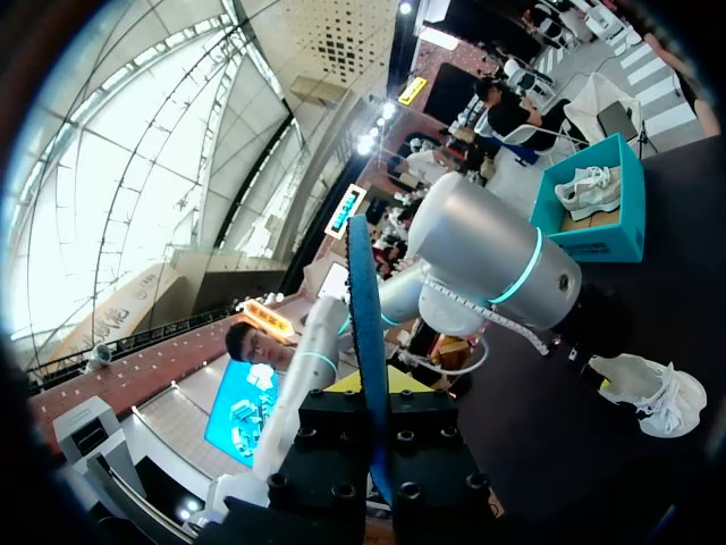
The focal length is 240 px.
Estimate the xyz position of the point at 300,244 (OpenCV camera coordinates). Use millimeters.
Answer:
(-2542, -1107, 7284)

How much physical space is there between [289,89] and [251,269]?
15.888 feet

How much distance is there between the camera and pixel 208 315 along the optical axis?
435.8cm

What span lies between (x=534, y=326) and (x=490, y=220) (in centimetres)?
12.7

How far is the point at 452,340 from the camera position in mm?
2049

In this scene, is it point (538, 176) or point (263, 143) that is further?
point (263, 143)

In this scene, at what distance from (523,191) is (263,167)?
5390mm

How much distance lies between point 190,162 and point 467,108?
600.7 centimetres

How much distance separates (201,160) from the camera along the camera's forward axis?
3.132 metres

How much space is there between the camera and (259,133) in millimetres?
4166

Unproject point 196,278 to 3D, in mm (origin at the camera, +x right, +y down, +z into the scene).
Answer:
(-3951, -14, 4060)

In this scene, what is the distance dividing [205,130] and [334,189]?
4.535 m

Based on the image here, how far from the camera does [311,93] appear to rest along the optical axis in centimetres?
439.4

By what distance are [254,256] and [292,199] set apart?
186.4 centimetres

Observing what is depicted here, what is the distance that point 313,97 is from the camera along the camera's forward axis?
14.686ft

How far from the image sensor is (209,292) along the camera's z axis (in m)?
4.568

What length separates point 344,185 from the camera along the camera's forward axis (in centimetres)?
696.3

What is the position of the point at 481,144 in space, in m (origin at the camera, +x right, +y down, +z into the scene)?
(2.108, -2.786, 4.059)

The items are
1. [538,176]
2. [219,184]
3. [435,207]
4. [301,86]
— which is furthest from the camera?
[301,86]

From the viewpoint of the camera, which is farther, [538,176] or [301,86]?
[301,86]

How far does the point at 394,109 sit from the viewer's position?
5.246 metres

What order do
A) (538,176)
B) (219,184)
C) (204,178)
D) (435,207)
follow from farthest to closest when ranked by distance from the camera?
(219,184) > (204,178) > (538,176) > (435,207)
